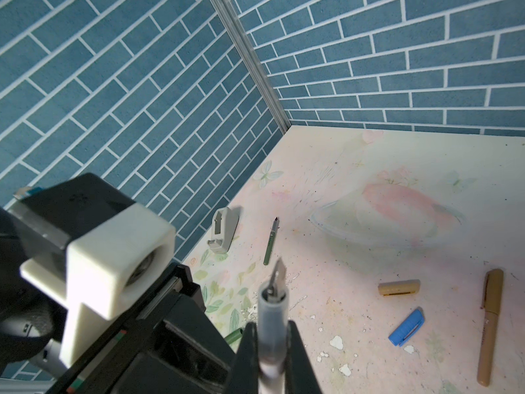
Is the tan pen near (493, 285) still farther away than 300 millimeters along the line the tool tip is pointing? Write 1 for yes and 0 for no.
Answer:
0
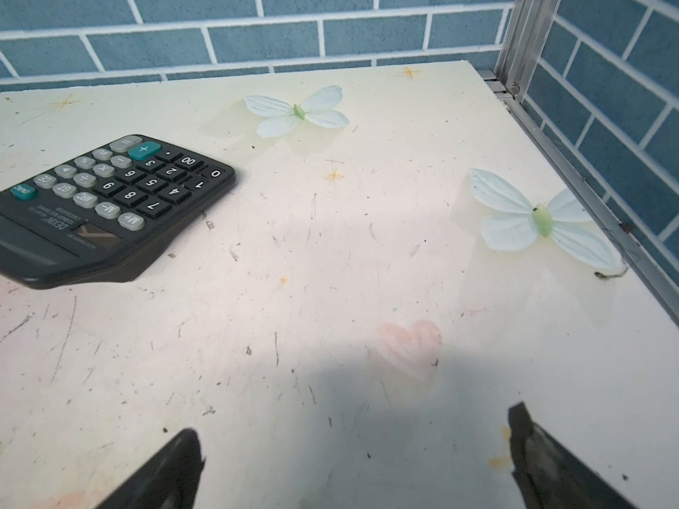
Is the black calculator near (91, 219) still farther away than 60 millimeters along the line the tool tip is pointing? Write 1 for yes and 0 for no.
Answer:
1
